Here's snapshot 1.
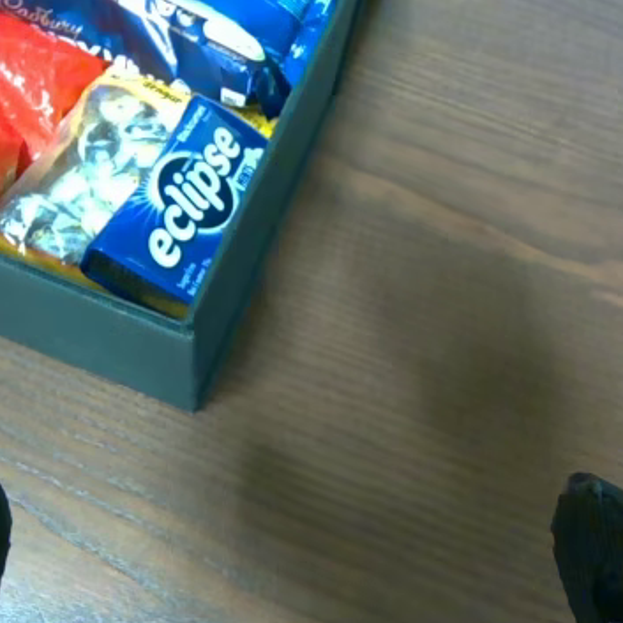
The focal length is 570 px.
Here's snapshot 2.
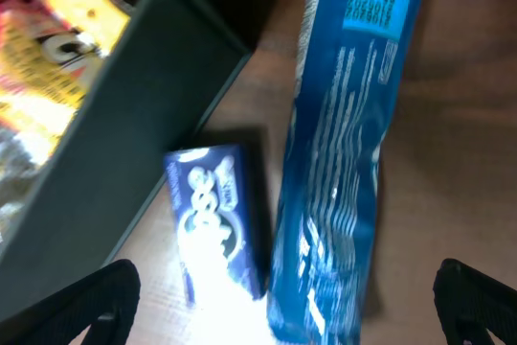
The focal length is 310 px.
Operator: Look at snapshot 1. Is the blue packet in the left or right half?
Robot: Left.
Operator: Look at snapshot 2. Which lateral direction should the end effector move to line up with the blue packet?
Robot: Right.
